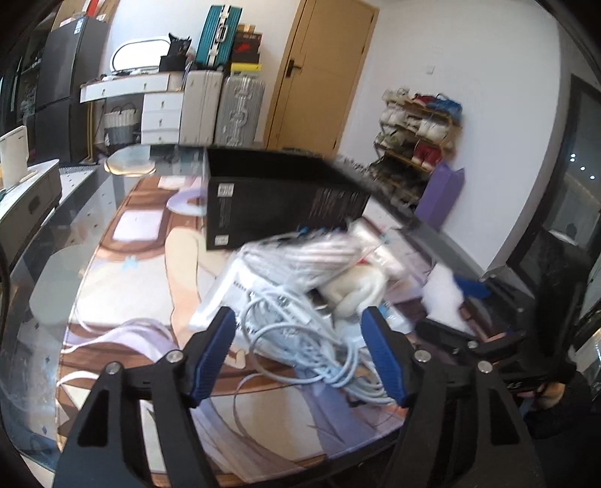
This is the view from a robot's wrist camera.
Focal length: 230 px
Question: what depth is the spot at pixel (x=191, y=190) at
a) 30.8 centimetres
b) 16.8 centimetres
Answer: a

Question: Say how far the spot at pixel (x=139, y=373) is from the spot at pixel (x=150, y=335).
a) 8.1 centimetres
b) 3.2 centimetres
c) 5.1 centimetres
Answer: a

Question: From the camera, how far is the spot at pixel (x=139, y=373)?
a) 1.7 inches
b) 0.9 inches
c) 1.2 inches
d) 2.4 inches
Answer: d

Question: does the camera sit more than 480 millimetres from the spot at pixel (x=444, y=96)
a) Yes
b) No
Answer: a

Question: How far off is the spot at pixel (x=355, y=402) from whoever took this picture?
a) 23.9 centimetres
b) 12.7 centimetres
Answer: b

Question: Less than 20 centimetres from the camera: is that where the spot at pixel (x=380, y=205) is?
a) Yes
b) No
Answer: b

